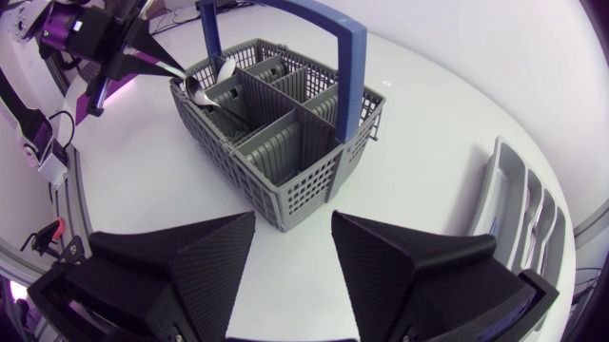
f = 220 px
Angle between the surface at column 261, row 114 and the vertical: 1°
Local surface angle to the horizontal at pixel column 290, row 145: 85°
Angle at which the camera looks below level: 57°
